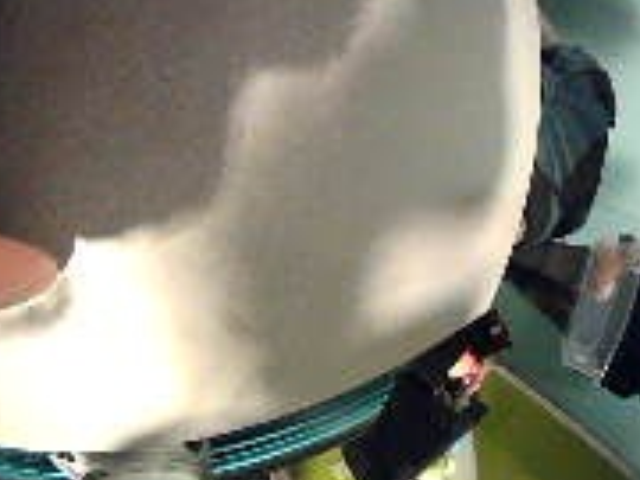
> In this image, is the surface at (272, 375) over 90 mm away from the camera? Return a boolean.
True
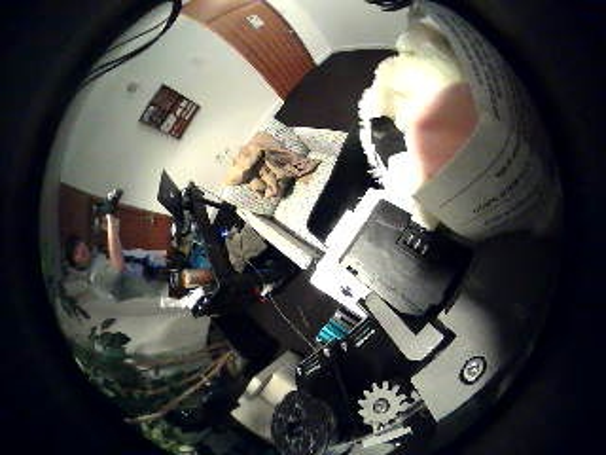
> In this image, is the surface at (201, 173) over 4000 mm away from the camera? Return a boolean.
False
